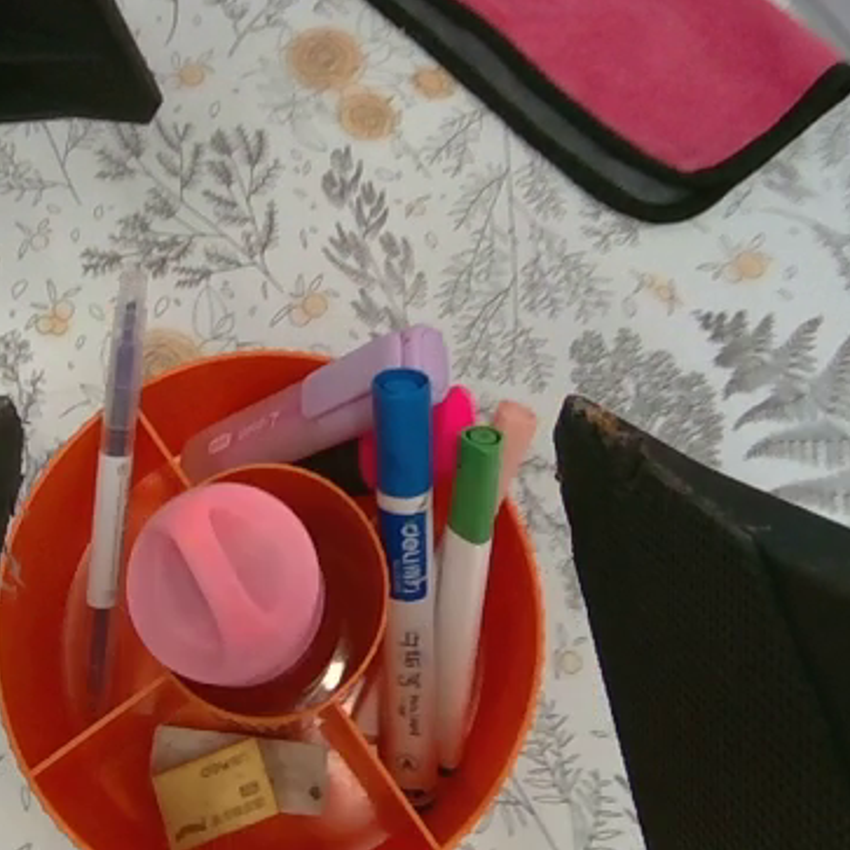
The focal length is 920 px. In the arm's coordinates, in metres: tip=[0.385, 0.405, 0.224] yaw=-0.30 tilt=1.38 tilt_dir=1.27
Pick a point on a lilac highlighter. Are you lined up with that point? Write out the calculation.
Lilac highlighter: pixel (321, 413)
Where the gripper would land, going straight down: (288, 510)
Offset right in the picture ~ 0.009 m
Offset up in the picture ~ 0.043 m
Picture right, in the arm's axes = (cos(yaw), sin(yaw)) = (cos(-0.30), sin(-0.30)) = (0.955, -0.296)
Picture up, in the arm's axes = (-sin(yaw), cos(yaw)) = (0.296, 0.955)
Move = offset right * picture right + offset up * picture up = 0.009 * (0.955, -0.296) + 0.043 * (0.296, 0.955) = (0.021, 0.038) m
Goal = tip + move = (0.385, 0.405) + (0.021, 0.038) = (0.406, 0.443) m
Length of the move = sqrt(0.021**2 + 0.038**2) = 0.043 m
Lined up (within 0.02 m)? 0.043 >= 0.02, so no
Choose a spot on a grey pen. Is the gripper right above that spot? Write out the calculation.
Grey pen: pixel (122, 389)
Where the gripper would land, going straight down: (288, 510)
Offset right in the picture ~ -0.049 m
Offset up in the picture ~ 0.051 m
Picture right, in the arm's axes = (cos(yaw), sin(yaw)) = (cos(-0.30), sin(-0.30)) = (0.955, -0.296)
Picture up, in the arm's axes = (-sin(yaw), cos(yaw)) = (0.296, 0.955)
Move = offset right * picture right + offset up * picture up = -0.049 * (0.955, -0.296) + 0.051 * (0.296, 0.955) = (-0.032, 0.063) m
Goal = tip + move = (0.385, 0.405) + (-0.032, 0.063) = (0.353, 0.468) m
Length of the move = sqrt((-0.032)**2 + 0.063**2) = 0.071 m
Lined up (within 0.02 m)? 0.071 >= 0.02, so no
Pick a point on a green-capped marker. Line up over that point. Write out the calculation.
Green-capped marker: pixel (476, 483)
Where the gripper would land, going straight down: (288, 510)
Offset right in the picture ~ 0.047 m
Offset up in the picture ~ 0.017 m
Picture right, in the arm's axes = (cos(yaw), sin(yaw)) = (cos(-0.30), sin(-0.30)) = (0.955, -0.296)
Picture up, in the arm's axes = (-sin(yaw), cos(yaw)) = (0.296, 0.955)
Move = offset right * picture right + offset up * picture up = 0.047 * (0.955, -0.296) + 0.017 * (0.296, 0.955) = (0.050, 0.002) m
Goal = tip + move = (0.385, 0.405) + (0.050, 0.002) = (0.435, 0.407) m
Length of the move = sqrt(0.050**2 + 0.002**2) = 0.050 m
Lined up already (within 0.02 m)? 0.050 >= 0.02, so no
